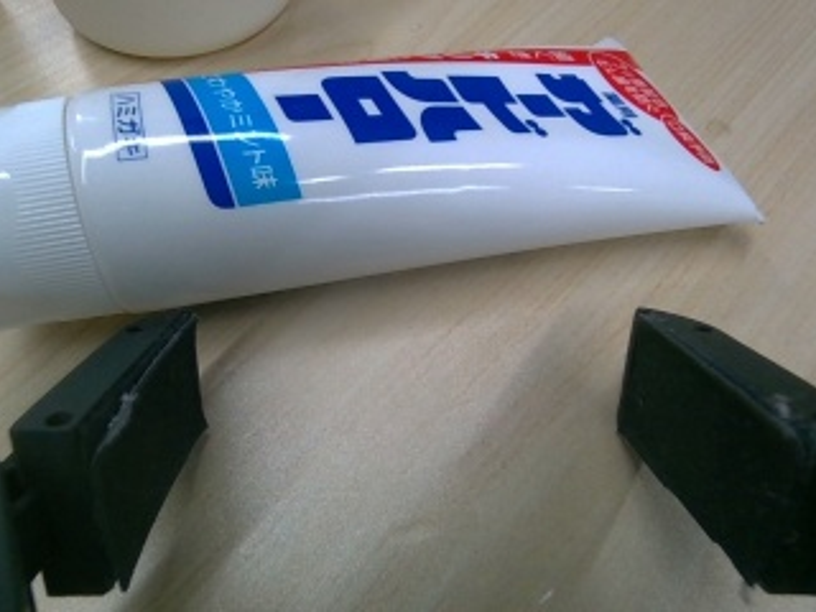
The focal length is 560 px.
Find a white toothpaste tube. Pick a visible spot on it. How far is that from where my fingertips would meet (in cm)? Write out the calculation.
Where the fingertips would meet: pixel (404, 343), depth ≈ 11.4 cm
White toothpaste tube: pixel (179, 192), depth ≈ 8.5 cm
Forward = object depth - fingertip depth = 8.5 - 11.4 = -2.9 cm
Right of the fingertips ≈ -3.7 cm
Down from the fingertips ≈ -2.5 cm
Distance = √(forward² + right² + down²) = √((-2.9)² + (-3.7)² + (-2.5)²) = 5.3 cm
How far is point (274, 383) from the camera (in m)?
0.107
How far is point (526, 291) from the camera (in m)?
0.118
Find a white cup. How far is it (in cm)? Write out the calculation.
Location: (156, 29)
Edges: (75, 28), (263, 28)
Span in pixels = 263 - 75 = 188 px
True span ≈ 5.0 cm
Distance = focal length · true span / span in pixels = 560 · 5.0 / 188 = 14.9 cm
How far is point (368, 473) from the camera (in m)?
0.099
